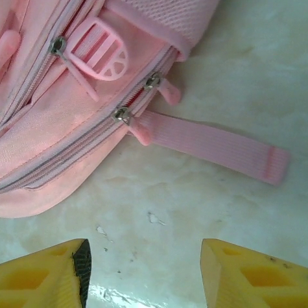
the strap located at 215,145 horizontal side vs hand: right
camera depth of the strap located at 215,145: 20.1 centimeters
